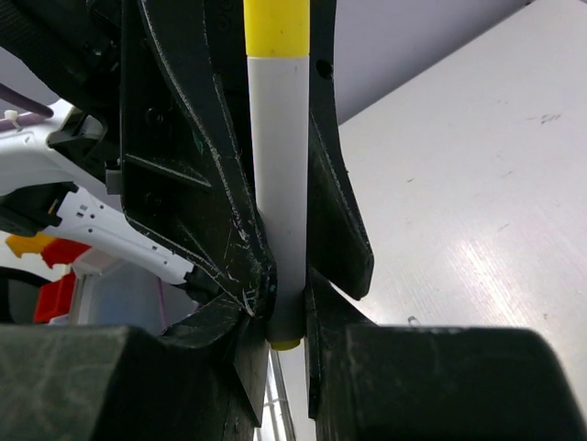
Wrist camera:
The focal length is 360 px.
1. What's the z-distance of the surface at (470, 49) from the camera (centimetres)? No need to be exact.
Estimated at 67 centimetres.
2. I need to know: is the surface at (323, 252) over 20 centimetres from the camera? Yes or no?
No
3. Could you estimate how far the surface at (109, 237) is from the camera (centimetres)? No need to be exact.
Looks like 47 centimetres.
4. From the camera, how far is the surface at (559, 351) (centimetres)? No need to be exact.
I'd say 39 centimetres.
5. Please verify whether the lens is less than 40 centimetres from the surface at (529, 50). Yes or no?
No
